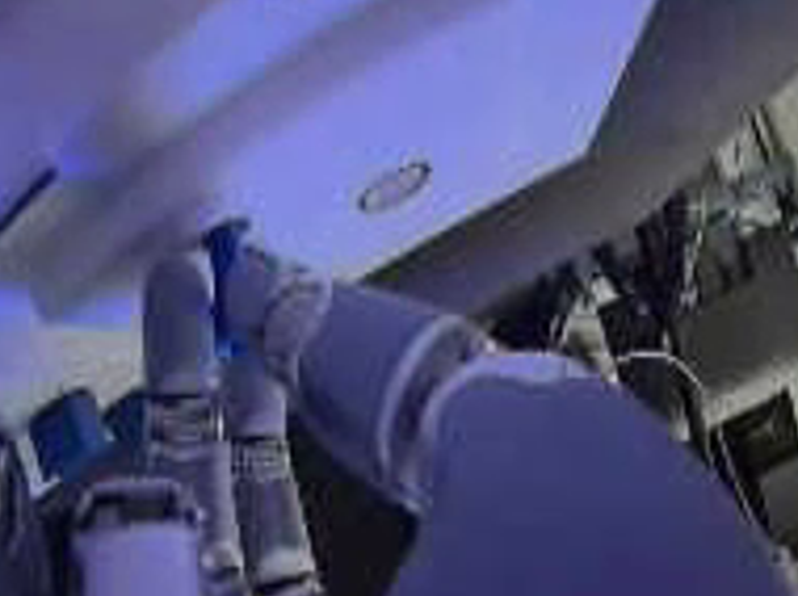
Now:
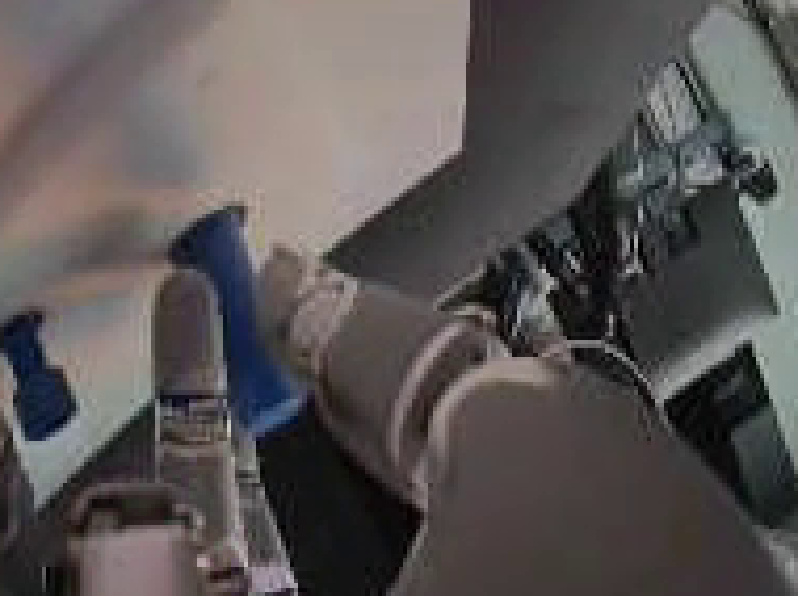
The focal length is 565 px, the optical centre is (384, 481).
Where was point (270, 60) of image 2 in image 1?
[499, 44]
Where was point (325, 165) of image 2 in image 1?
[492, 145]
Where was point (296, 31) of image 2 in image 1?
[524, 25]
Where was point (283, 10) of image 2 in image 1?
[525, 6]
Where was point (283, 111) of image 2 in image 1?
[487, 89]
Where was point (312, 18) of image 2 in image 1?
[540, 18]
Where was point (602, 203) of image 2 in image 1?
[674, 226]
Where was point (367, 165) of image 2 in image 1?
[517, 153]
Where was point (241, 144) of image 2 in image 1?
[448, 110]
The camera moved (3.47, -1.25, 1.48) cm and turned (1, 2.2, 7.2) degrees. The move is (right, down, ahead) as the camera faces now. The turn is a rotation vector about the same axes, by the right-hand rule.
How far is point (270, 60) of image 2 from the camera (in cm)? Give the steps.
In image 1: (499, 44)
Lens distortion: too large to triangulate
Estimated depth ≈ 10.1 cm
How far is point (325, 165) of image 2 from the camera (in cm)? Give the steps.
In image 1: (492, 145)
Lens distortion: too large to triangulate
Estimated depth ≈ 15.6 cm
